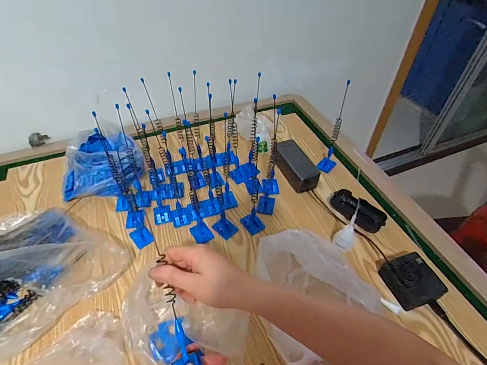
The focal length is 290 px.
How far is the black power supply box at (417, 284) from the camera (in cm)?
49.6
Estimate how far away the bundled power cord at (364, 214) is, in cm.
60.9
